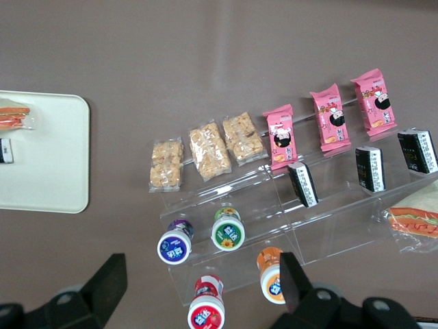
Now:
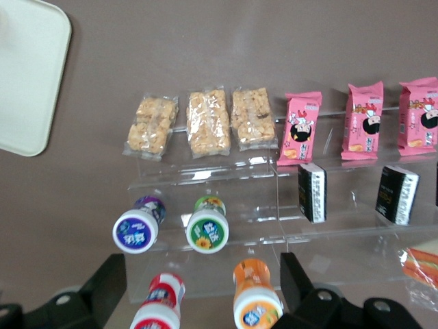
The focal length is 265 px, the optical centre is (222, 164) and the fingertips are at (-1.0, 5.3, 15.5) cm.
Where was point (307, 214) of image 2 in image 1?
[302, 201]
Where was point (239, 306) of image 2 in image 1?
[264, 281]
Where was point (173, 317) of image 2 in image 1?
[218, 303]
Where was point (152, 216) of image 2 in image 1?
[184, 232]
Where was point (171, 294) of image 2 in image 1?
[212, 288]
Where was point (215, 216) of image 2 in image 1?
[231, 220]
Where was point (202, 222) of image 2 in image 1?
[222, 227]
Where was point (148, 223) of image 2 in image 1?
[182, 238]
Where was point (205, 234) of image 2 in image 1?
[226, 235]
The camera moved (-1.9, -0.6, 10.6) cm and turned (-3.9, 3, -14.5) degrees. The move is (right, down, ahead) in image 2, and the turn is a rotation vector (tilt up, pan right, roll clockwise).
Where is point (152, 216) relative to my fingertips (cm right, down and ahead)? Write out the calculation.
In image 1: (184, 232)
Lens distortion: small
With the camera's turn undone = (184, 232) rotated by (3.9, -3, 14.5) degrees = (157, 201)
Shift in y = 201 - 216 = -15 px
Pixels from centre = 201 - 164 = 37 px
Depth = (focal length * move down - pixels from centre * move ahead) / shift = (265 * (-0.6) - 37 * 10.6) / (-15) = (-159 - 392.2) / (-15) = -551.2 / (-15) = 36.7 cm
Right of the camera = (x - centre x) * depth / focal length = (152 - 222) * 36.7 / 265 = -9.7 cm
Down from the camera = (y - centre y) * depth / focal length = (216 - 164) * 36.7 / 265 = 7.2 cm
Offset = (right, down, depth) - fingertips = (-9.7, 7.2, 36.7) - (-1.0, 5.3, 15.5) = (-8.7, 1.9, 21.2) cm
Would the fingertips close on that exact spot? no
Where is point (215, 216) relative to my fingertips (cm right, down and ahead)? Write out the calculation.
In image 1: (231, 220)
Lens distortion: small
With the camera's turn undone = (231, 220) rotated by (3.9, -3, 14.5) degrees = (205, 200)
Shift in y = 200 - 216 = -16 px
Pixels from centre = 200 - 164 = 36 px
Depth = (focal length * move down - pixels from centre * move ahead) / shift = (265 * (-0.6) - 36 * 10.6) / (-16) = (-159 - 381.6) / (-16) = -540.6 / (-16) = 33.8 cm
Right of the camera = (x - centre x) * depth / focal length = (215 - 222) * 33.8 / 265 = -0.9 cm
Down from the camera = (y - centre y) * depth / focal length = (216 - 164) * 33.8 / 265 = 6.6 cm
Offset = (right, down, depth) - fingertips = (-0.9, 6.6, 33.8) - (-1.0, 5.3, 15.5) = (0.1, 1.3, 18.3) cm
Would the fingertips close on that exact spot? no
